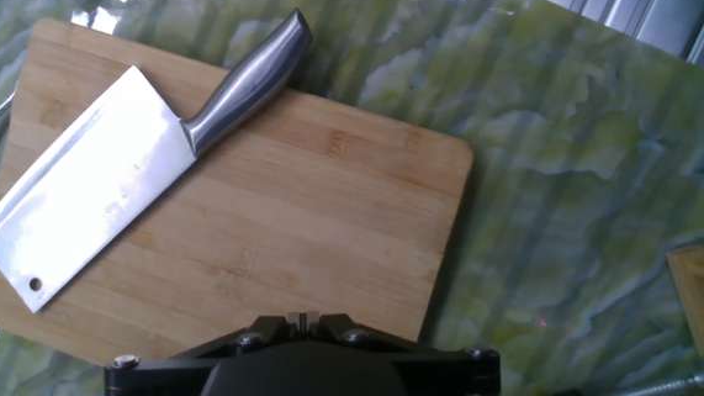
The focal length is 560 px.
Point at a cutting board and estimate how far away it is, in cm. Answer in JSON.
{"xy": [300, 225], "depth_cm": 39.9}
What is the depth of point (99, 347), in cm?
41.7
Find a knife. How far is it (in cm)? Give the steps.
Location: (121, 153)
Edge pixels: (103, 93), (179, 177)
Apparent size = √((179 − 103)² + (177 − 93)²) = 113 px
Actual size ≈ 8.4 cm
Depth = focal length × actual size ÷ apparent size = 560 × 8.4 ÷ 113 = 41.6 cm
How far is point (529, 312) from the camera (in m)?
0.40
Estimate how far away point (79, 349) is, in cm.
41.9
